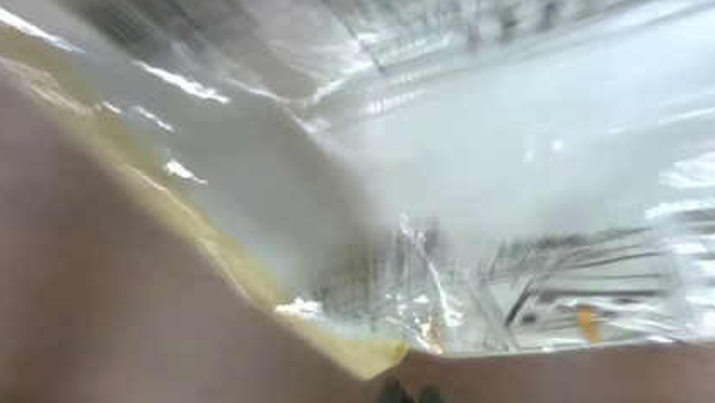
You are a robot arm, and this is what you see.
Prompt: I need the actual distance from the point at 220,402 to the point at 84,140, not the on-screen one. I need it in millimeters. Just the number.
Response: 127

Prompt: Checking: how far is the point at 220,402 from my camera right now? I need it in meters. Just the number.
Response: 0.219

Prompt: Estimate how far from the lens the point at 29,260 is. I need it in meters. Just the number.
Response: 0.175

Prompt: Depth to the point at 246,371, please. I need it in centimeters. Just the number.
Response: 19.4

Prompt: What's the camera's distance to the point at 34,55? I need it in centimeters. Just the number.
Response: 11.6

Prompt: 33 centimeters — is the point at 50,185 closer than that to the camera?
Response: Yes

